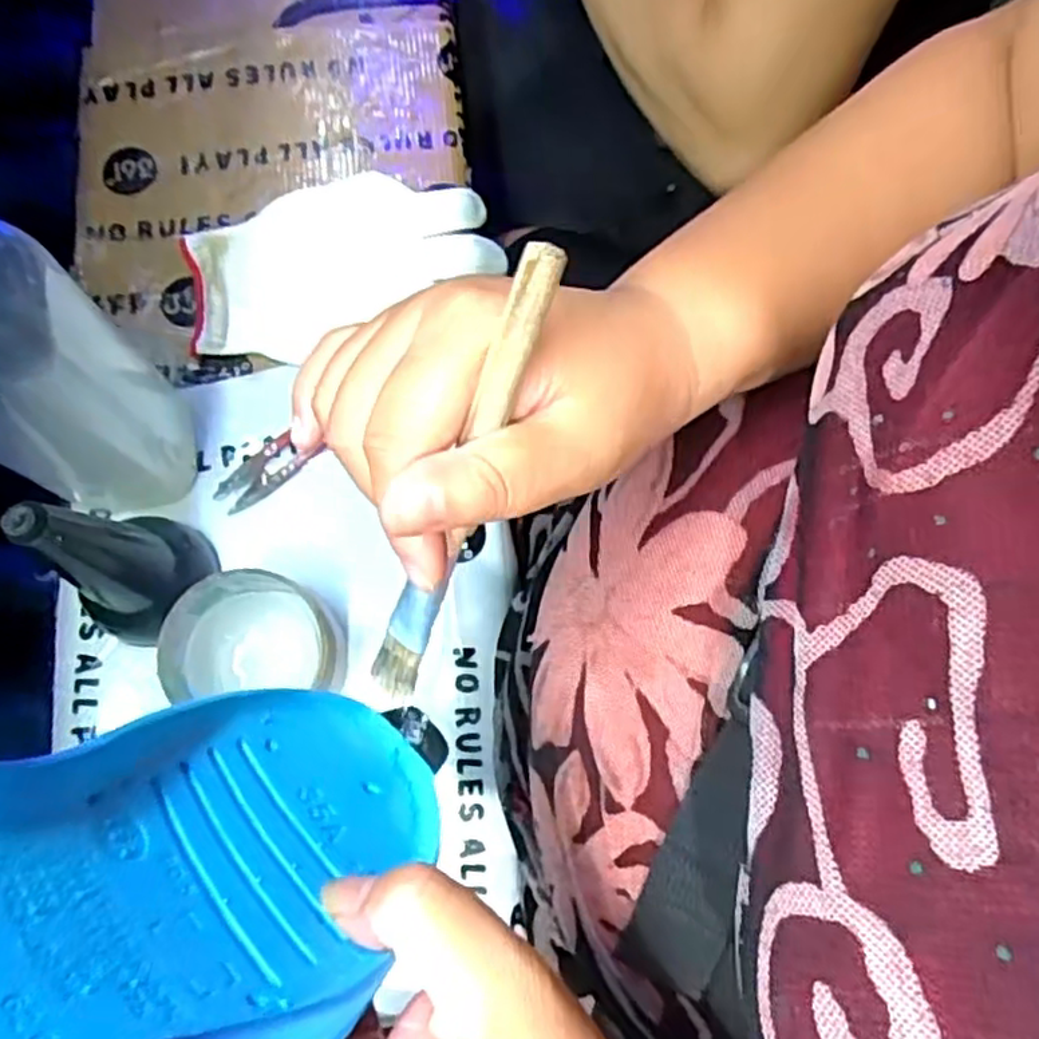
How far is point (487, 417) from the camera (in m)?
0.230
